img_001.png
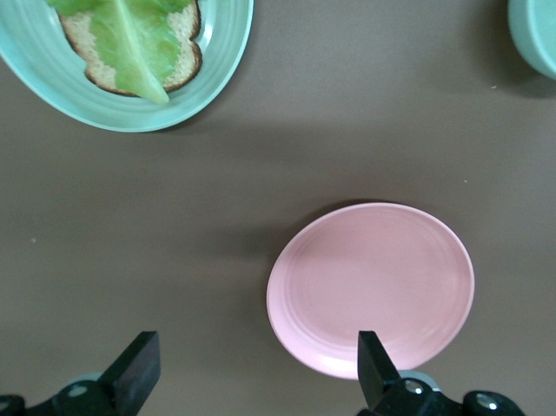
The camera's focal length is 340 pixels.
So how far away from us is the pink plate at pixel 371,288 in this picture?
34.4 centimetres
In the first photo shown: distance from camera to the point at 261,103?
28.6 centimetres
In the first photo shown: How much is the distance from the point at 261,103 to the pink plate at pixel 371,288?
21.1 centimetres
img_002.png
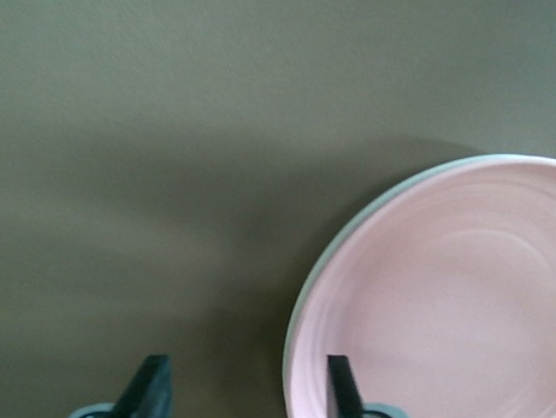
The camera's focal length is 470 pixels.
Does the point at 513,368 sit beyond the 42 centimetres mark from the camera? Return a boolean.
false
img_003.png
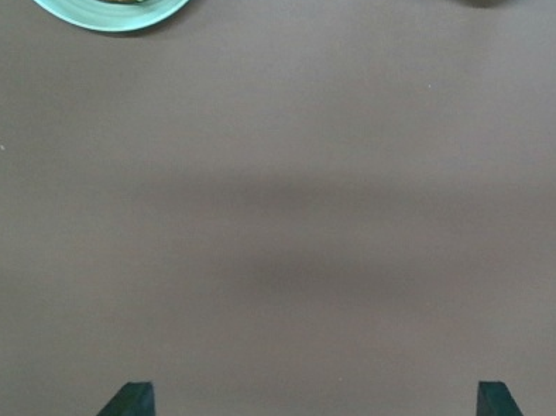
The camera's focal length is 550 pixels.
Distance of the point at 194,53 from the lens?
52.5 centimetres
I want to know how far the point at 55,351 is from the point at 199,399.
15.8 centimetres
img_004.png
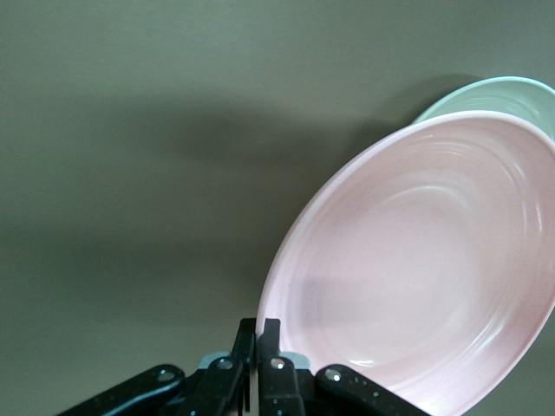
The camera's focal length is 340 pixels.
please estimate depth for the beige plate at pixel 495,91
26.5 centimetres
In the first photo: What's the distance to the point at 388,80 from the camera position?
27.9 centimetres
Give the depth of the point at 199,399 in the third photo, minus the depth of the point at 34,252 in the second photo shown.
40.1 centimetres
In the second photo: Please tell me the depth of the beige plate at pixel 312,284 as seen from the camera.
21.3 centimetres
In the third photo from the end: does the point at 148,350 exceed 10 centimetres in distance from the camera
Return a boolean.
true
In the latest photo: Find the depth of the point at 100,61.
21.4 centimetres
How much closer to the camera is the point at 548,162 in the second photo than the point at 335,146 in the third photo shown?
31.2 centimetres
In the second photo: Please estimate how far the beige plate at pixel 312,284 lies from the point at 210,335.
5.9 centimetres
